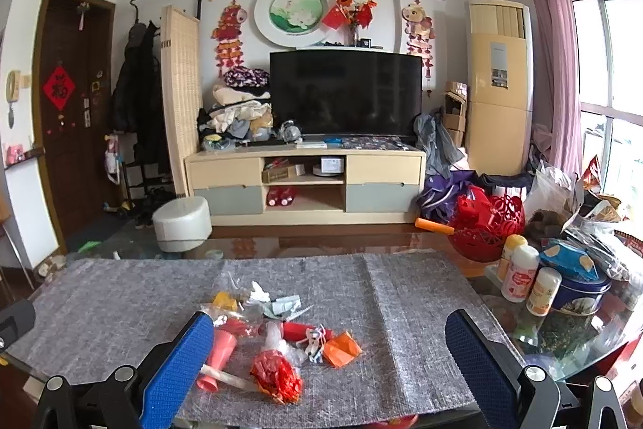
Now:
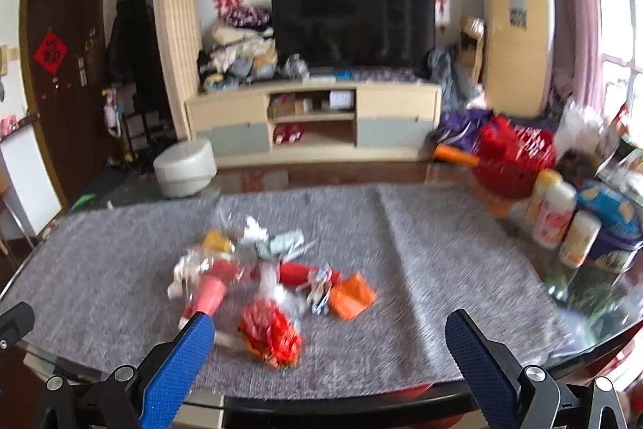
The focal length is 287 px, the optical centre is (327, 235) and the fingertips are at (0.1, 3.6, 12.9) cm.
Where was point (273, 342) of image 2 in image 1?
[280, 383]
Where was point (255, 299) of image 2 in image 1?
[263, 350]
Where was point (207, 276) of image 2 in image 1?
[220, 331]
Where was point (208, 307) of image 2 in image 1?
[221, 356]
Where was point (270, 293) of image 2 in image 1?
[275, 346]
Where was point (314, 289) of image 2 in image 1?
[311, 344]
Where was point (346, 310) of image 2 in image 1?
[338, 360]
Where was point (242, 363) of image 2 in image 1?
[252, 401]
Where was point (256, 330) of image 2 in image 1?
[266, 374]
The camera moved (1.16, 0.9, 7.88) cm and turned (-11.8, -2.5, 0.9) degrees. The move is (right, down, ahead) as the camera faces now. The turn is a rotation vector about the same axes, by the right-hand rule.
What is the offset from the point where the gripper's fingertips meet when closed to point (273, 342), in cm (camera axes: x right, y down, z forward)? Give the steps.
Match in image 1: (280, 383)
Lens distortion: too large to triangulate
Depth by eye ≈ 25.2 cm
Right of the camera ≈ -5.0 cm
Down from the camera ≈ 10.1 cm
From the fingertips = (right, down, depth) - fingertips = (-5.0, 10.1, 25.2) - (0.1, 3.6, 12.9) = (-5.1, 6.5, 12.3) cm
If I closed now, would that point be between the fingertips? no
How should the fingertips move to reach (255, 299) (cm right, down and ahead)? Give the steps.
Match in image 1: (263, 350)
Lens distortion: too large to triangulate
Depth by eye ≈ 31.5 cm
Right of the camera ≈ -8.2 cm
Down from the camera ≈ 7.3 cm
From the fingertips = (right, down, depth) - fingertips = (-8.2, 7.3, 31.5) - (0.1, 3.6, 12.9) = (-8.3, 3.7, 18.6) cm
If I closed now, would that point be between the fingertips? no
